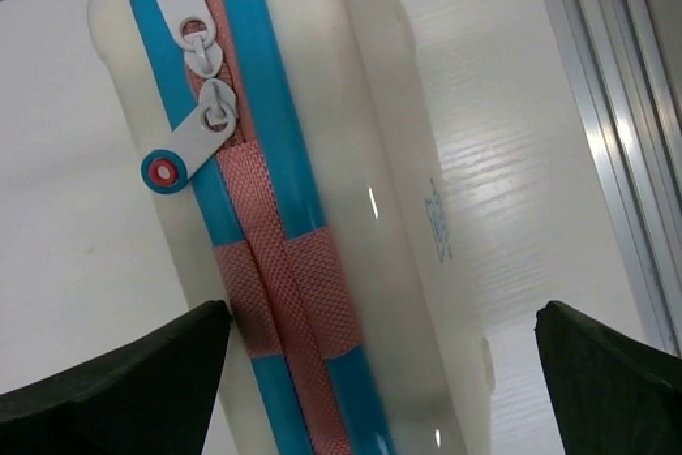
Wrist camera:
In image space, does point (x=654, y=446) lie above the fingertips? No.
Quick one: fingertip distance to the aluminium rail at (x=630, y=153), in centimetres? 20.1 centimetres.
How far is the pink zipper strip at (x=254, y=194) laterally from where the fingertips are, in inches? 1.3 inches left.
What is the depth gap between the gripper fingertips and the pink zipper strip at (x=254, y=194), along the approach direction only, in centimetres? 1.5 centimetres.
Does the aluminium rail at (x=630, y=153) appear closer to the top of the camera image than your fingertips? Yes.
